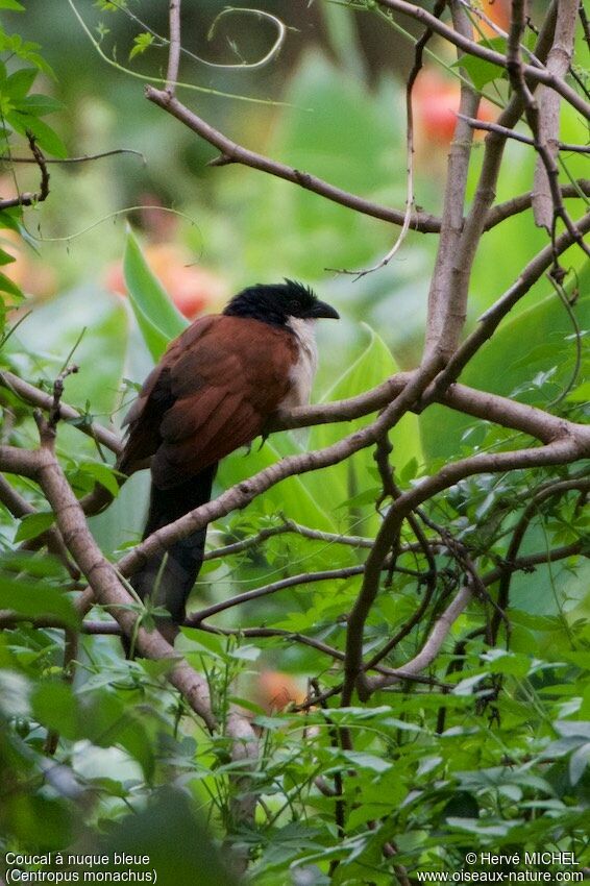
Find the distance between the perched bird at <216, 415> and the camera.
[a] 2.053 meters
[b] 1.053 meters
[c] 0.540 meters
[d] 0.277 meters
[a]
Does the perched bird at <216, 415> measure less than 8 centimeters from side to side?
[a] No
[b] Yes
[a]
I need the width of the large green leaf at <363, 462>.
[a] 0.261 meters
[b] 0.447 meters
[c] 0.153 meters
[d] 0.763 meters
[c]
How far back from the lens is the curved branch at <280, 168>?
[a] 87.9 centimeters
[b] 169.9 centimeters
[b]
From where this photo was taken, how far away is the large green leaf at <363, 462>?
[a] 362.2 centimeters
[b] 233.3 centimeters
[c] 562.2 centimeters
[b]
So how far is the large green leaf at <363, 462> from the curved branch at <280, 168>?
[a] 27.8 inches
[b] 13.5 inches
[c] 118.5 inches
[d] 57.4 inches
[a]
